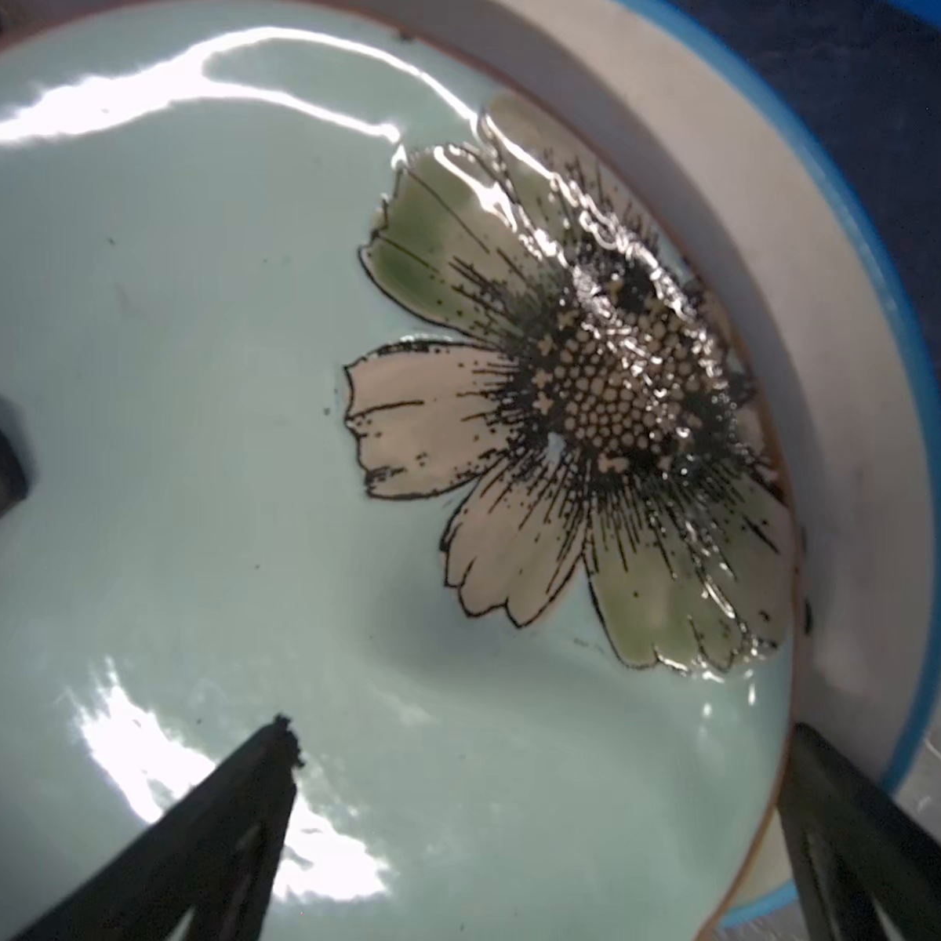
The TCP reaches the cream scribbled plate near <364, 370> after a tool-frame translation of 0.03 m to the left, 0.06 m up and 0.04 m forward.
